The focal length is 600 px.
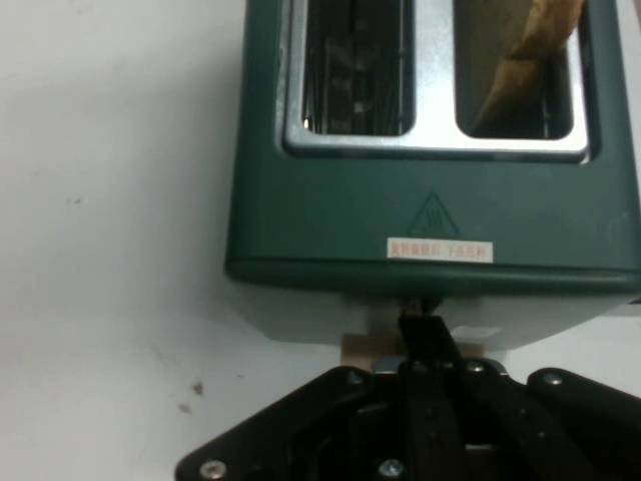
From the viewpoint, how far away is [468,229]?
0.178 metres

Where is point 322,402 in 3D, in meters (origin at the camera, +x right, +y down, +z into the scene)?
(0.000, 0.034, 0.125)

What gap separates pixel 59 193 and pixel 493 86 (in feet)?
0.865

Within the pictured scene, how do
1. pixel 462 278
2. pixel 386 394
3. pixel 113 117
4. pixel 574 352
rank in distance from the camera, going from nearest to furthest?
pixel 386 394
pixel 462 278
pixel 574 352
pixel 113 117

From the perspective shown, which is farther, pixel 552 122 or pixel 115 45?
pixel 115 45

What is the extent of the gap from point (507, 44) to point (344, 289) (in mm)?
94

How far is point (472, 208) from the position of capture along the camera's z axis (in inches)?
7.07

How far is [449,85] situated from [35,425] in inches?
10.90

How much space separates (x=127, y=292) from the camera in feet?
1.126

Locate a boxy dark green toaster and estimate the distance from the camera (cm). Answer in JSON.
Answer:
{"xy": [421, 216], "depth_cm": 18.0}

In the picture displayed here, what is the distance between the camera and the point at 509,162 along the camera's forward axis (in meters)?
0.182

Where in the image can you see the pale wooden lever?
(373, 349)

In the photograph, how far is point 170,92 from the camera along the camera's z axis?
1.236 feet

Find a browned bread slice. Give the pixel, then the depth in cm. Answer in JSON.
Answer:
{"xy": [537, 50], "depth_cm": 19.0}

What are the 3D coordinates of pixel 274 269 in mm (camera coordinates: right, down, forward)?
(-14, 9, 183)

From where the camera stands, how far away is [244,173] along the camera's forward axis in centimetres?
18.8

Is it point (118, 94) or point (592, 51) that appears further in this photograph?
point (118, 94)

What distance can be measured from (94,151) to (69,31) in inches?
3.41

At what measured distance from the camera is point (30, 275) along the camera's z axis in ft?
1.139

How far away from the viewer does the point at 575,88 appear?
18.9cm
